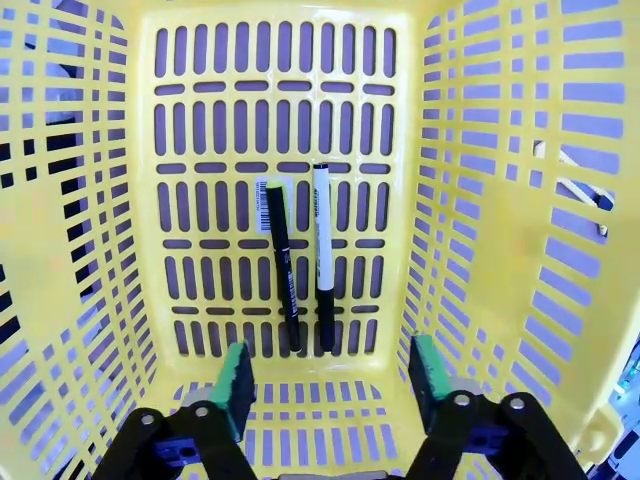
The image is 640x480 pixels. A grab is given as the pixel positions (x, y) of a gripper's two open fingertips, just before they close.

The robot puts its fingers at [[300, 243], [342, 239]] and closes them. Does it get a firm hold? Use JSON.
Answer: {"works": true}

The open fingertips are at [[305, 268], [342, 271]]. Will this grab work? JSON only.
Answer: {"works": true}

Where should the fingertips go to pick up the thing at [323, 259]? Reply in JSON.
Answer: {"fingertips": [[302, 268], [344, 264]]}

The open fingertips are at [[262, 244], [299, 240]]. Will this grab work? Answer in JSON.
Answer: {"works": true}

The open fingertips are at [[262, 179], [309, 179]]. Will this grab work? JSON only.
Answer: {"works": false, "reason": "off_balance"}

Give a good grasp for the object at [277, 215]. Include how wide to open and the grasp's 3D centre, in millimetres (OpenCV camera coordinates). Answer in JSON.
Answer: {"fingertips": [[267, 286], [303, 281]], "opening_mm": 26, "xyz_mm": [-23, 29, 258]}

